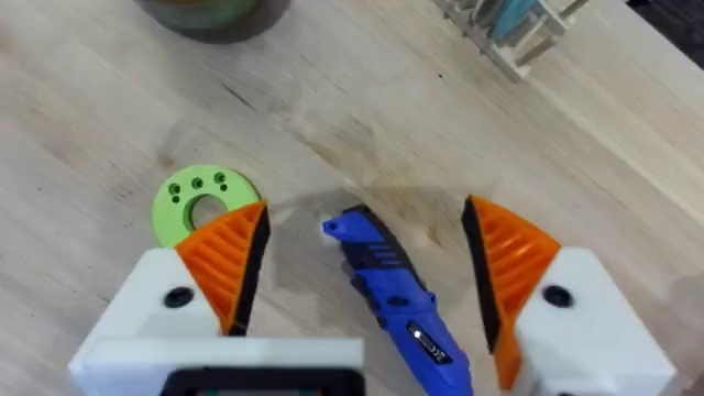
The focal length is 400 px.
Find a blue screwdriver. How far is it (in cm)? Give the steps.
Position in the image: (392, 287)
Endpoints: (378, 322), (427, 290)
Apparent span = √((427 - 378)² + (322 - 290)²) = 59 px
Real span ≈ 5.1 cm
Distance from the camera = focal length × real span / apparent span = 400 × 5.1 / 59 = 34.6 cm
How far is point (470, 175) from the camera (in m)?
0.39
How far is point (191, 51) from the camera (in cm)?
36.6
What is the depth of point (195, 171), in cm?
34.3
